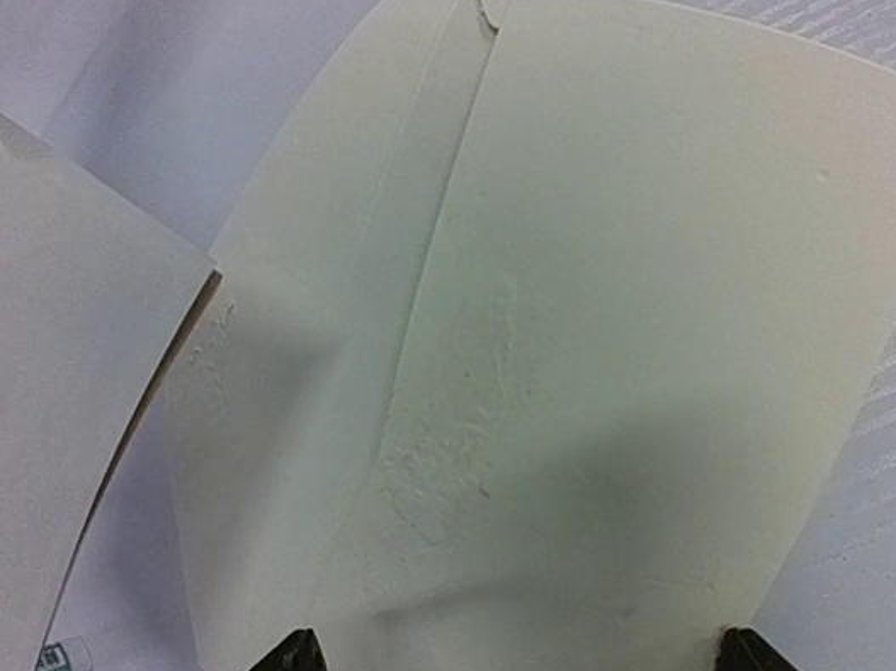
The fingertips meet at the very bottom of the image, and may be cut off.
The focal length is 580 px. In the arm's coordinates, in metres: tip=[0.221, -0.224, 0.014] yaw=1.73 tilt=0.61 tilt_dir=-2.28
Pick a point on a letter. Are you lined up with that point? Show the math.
Letter: at (68, 428)
Spot straight below the gripper: (556, 636)
Error right in the picture ≈ -0.066 m
Error up in the picture ≈ 0.042 m
Picture right, in the arm's axes = (cos(yaw), sin(yaw)) = (cos(1.73), sin(1.73)) = (-0.159, 0.987)
Picture up, in the arm's axes = (-sin(yaw), cos(yaw)) = (-0.987, -0.159)
Move = error right × picture right + error up × picture up = -0.066 × (-0.159, 0.987) + 0.042 × (-0.987, -0.159) = (-0.031, -0.072) m
Goal = tip + move = (0.221, -0.224) + (-0.031, -0.072) = (0.190, -0.296) m
Length of the move = √((-0.031)² + (-0.072)²) = 0.078 m
Lined up (within 0.02 m)? 0.078 ≥ 0.02, so no
